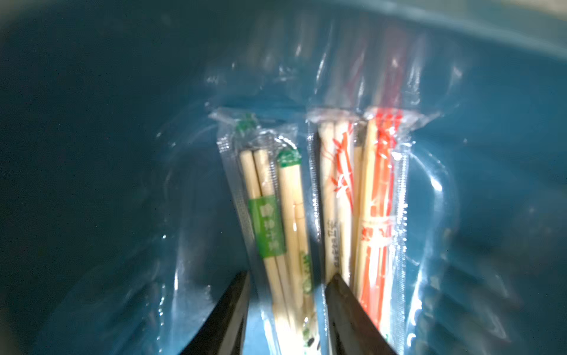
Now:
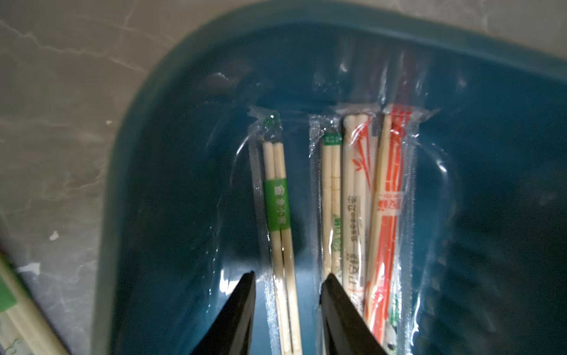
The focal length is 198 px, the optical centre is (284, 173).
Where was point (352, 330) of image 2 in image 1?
on the gripper
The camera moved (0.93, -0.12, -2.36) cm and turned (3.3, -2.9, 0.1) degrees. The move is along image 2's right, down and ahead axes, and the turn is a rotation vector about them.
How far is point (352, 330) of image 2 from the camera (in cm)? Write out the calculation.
Match in image 1: it moves with the camera, so can't triangulate
Depth ≈ 6.2 cm
